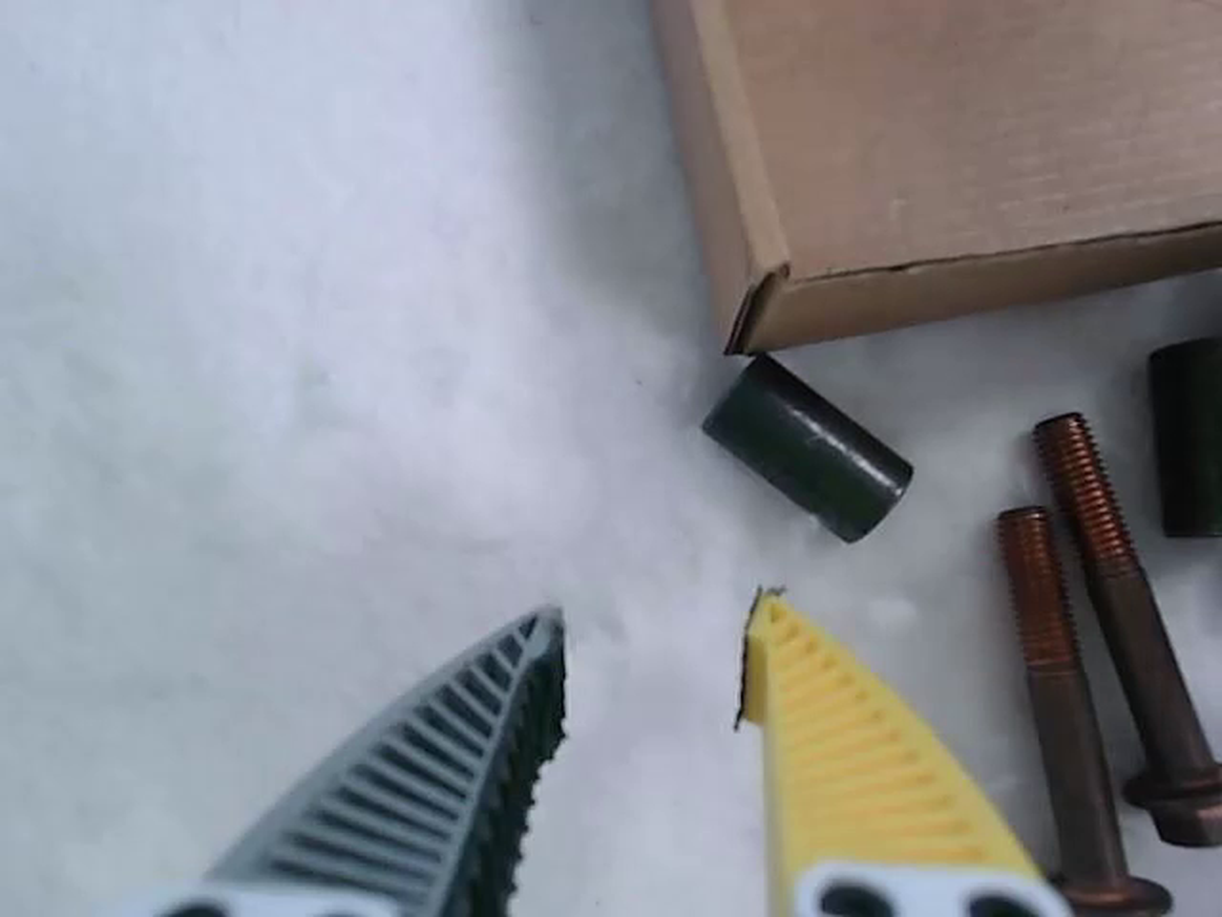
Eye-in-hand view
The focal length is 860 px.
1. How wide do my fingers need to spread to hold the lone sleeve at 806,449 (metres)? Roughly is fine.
0.02 m or so.
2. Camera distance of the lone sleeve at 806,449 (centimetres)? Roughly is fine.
16 cm, roughly.
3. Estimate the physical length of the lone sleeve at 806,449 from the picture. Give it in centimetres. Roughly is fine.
Somewhere around 4 cm.
